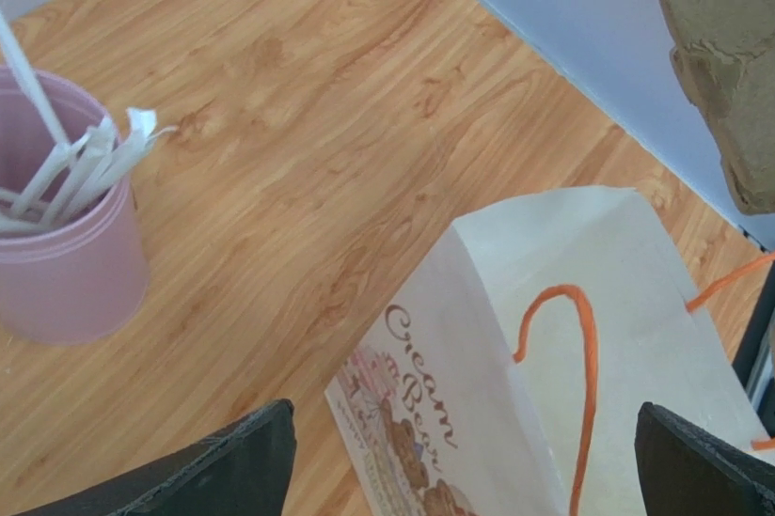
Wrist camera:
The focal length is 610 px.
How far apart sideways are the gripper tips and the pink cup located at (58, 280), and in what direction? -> That's 23.1 centimeters left.
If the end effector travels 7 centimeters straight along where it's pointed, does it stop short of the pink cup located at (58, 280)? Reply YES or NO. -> YES
